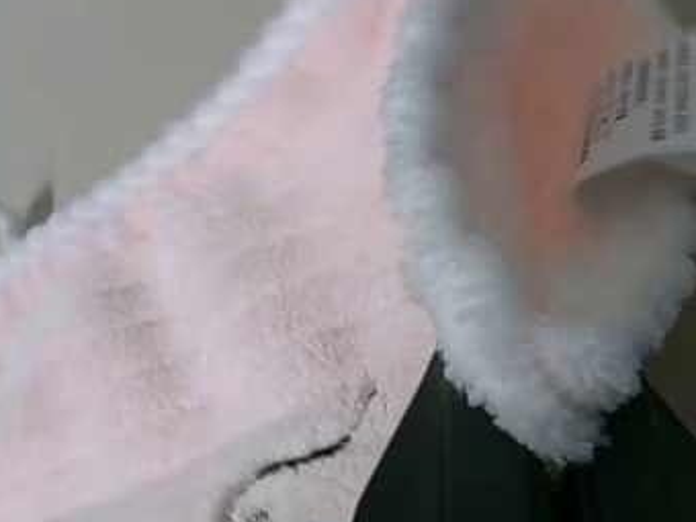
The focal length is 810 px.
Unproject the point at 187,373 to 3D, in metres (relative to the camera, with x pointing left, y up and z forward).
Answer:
(0.029, -0.021, 0.152)

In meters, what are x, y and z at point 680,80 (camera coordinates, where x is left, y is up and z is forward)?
(-0.038, 0.021, 0.090)

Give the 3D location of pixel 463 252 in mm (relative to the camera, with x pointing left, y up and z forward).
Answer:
(-11, 1, 74)

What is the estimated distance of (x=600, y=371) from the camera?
67mm

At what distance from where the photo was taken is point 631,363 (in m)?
0.07

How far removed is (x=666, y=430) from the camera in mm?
66

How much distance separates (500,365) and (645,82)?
1.73 inches

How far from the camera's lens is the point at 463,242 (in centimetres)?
7.5

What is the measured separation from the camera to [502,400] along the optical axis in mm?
67

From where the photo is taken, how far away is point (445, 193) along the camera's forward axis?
0.08 metres

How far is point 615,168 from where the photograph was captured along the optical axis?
0.09 meters

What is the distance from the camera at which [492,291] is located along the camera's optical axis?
73 millimetres

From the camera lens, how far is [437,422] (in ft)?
0.22

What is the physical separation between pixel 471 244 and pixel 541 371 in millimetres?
14
